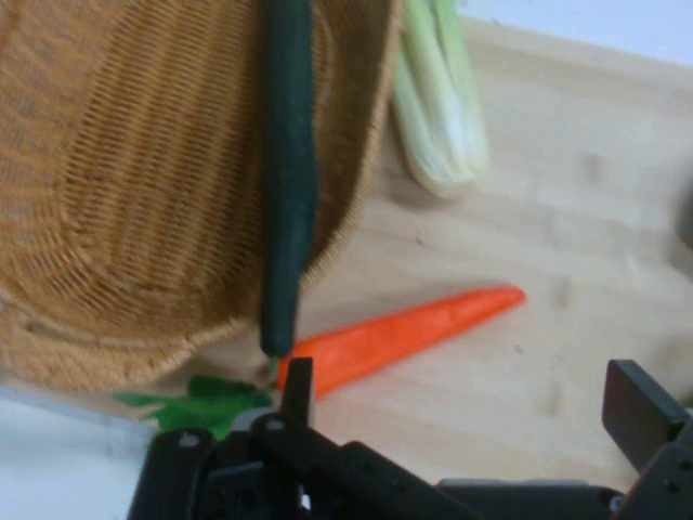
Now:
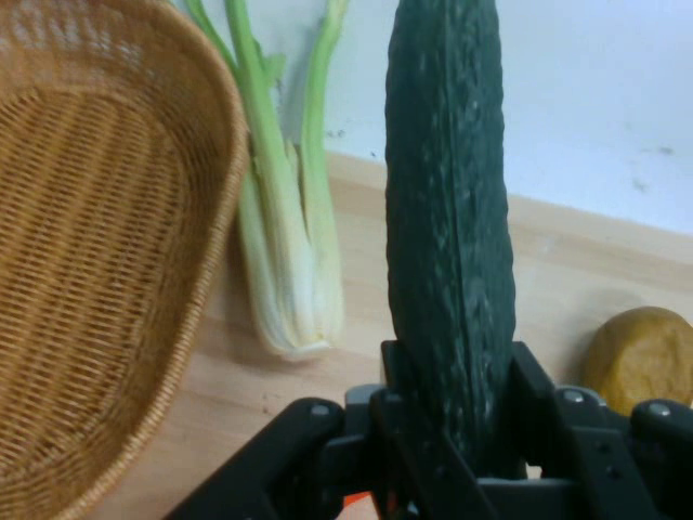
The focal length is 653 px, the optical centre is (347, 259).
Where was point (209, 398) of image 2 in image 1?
[367, 228]
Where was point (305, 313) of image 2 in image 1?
[458, 147]
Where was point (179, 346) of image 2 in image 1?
[364, 162]
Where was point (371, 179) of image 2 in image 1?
[499, 40]
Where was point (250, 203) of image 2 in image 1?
[398, 56]
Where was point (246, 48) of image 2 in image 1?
out of view
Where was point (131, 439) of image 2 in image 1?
[335, 233]
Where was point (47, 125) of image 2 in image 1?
out of view
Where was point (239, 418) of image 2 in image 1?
[395, 245]
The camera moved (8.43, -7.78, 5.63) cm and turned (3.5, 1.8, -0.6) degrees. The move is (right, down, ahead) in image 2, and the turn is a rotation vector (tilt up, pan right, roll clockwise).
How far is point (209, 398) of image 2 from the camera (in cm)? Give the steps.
Match in image 1: (367, 228)
Lens distortion: small
Corrected for the turn = (367, 228) rotated by (-3.5, -1.8, 0.6) degrees = (347, 268)
Shift in x = 347 - 209 = 138 px
Pixels from centre = 347 - 347 = 0 px
Depth = (focal length * move right - pixels from centre * move ahead) / shift = (653 * 8.43 - 0 * 5.63) / 138 = (5504.79 - 0) / 138 = 5504.79 / 138 = 39.9 cm
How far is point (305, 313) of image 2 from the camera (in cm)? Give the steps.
Match in image 1: (458, 147)
Lens distortion: small
Corrected for the turn = (458, 147) rotated by (-3.5, -1.8, 0.6) degrees = (437, 189)
Shift in x = 437 - 305 = 132 px
Pixels from centre = 437 - 347 = 90 px
Depth = (focal length * move right - pixels from centre * move ahead) / shift = (653 * 8.43 - 90 * 5.63) / 132 = (5504.79 - 506.7) / 132 = 4998.09 / 132 = 37.9 cm
